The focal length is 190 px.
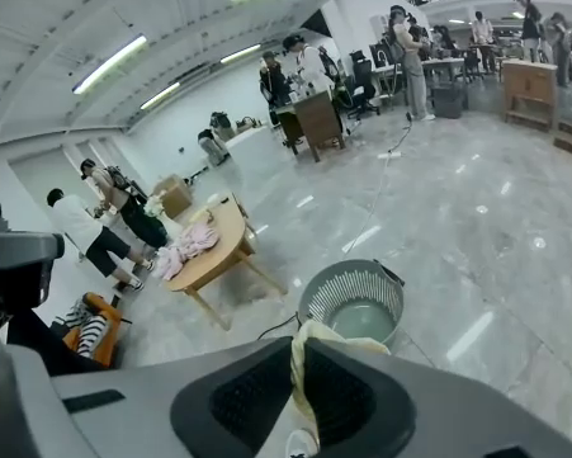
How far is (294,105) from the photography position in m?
1.983

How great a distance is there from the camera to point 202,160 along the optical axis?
471.0cm

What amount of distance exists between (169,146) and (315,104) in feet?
13.321

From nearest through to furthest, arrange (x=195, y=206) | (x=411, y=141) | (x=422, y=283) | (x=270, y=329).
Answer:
(x=422, y=283) → (x=270, y=329) → (x=411, y=141) → (x=195, y=206)

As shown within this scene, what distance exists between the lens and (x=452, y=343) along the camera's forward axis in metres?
0.512

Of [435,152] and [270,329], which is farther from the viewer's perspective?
[435,152]

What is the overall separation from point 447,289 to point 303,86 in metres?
2.384

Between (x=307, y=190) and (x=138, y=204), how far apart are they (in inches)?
94.49

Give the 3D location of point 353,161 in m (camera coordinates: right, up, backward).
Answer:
(0.726, 0.750, -1.997)

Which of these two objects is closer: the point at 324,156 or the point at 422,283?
the point at 422,283

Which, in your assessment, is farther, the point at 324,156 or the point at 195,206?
the point at 195,206

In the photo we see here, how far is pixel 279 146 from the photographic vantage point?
3401 mm

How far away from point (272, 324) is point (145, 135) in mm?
5428

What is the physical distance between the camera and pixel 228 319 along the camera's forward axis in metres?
1.129

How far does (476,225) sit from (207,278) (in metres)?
1.437

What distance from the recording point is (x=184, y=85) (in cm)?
382.6

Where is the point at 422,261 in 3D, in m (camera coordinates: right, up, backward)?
(0.695, -0.158, -0.829)

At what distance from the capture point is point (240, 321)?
1.075 metres

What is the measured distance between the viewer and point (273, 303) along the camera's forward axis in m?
1.071

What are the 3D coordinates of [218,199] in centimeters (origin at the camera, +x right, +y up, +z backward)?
(-47.8, 21.1, -134.6)

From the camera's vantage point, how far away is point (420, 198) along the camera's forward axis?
115.3 centimetres

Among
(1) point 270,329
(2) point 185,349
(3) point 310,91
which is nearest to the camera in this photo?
(1) point 270,329

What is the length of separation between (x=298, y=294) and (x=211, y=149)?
15.140ft
